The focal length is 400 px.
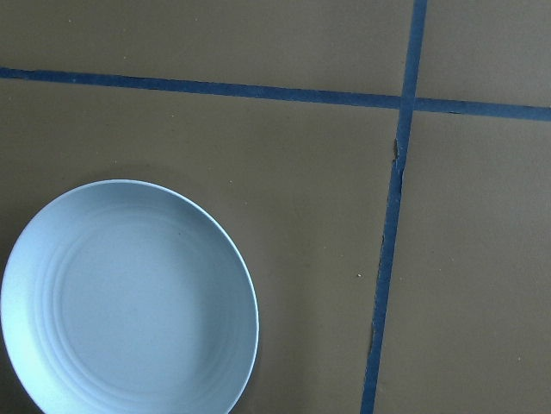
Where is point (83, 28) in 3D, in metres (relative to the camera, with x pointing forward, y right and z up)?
(0.349, -0.170, 0.156)

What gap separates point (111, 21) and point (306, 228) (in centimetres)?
24.6

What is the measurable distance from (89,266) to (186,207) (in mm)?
107

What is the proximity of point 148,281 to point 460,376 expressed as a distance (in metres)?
0.268

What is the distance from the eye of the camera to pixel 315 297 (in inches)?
13.00

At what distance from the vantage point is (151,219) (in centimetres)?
33.6

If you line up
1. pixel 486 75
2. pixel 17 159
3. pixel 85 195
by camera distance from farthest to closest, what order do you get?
pixel 17 159 > pixel 85 195 > pixel 486 75

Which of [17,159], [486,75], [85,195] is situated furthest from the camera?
[17,159]

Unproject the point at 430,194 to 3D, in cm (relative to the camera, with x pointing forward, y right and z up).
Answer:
(31.4, 12.1, 0.9)

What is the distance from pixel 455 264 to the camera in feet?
1.029

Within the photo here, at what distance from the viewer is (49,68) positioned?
13.96 inches

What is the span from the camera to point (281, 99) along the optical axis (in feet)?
1.072

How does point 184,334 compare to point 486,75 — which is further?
point 184,334

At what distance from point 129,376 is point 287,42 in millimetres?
315

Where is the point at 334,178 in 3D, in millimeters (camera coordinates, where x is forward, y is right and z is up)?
(324, 47, 22)

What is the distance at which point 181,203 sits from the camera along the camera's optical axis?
321 millimetres

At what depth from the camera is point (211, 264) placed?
0.331m

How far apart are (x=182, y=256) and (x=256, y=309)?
7.9cm

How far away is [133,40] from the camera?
34.3 cm

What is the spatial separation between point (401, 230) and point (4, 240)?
0.356 metres

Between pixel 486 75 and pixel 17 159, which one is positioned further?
pixel 17 159

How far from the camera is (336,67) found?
32.0cm

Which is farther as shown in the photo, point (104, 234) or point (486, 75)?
point (104, 234)
